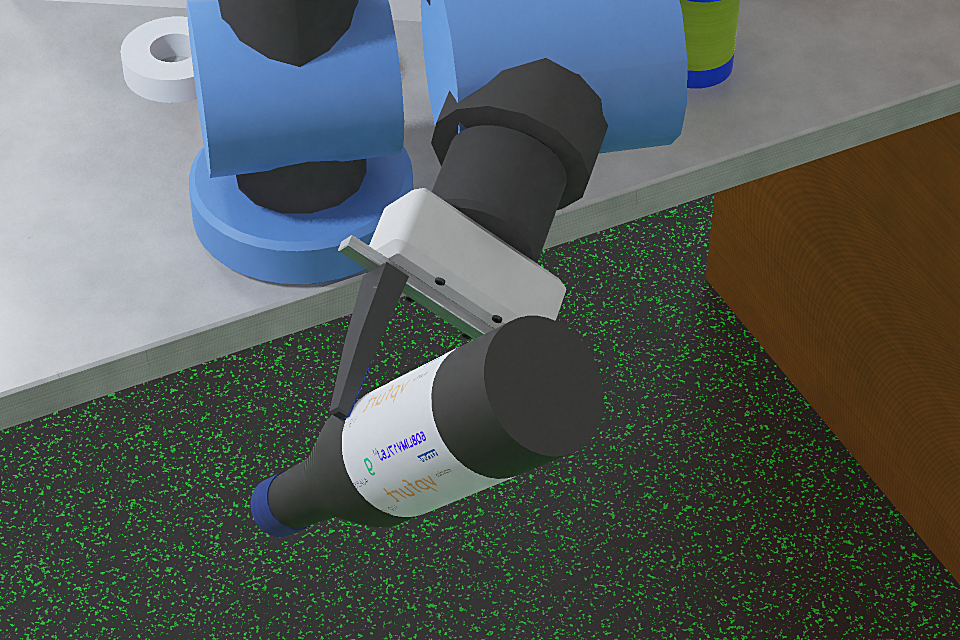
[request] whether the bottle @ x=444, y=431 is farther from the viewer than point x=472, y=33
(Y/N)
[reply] N
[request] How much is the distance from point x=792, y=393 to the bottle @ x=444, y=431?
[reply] ~1.70 m
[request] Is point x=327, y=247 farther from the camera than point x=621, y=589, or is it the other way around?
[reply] Point x=621, y=589, by depth.
